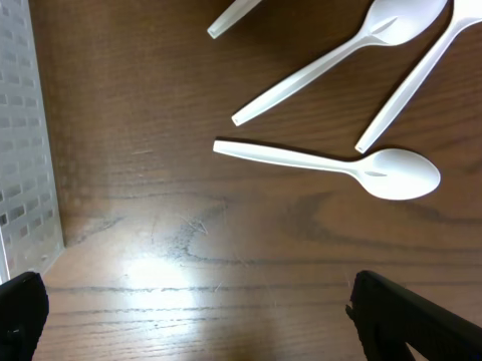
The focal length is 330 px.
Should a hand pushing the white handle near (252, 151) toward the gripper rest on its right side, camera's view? yes
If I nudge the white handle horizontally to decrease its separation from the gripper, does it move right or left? left
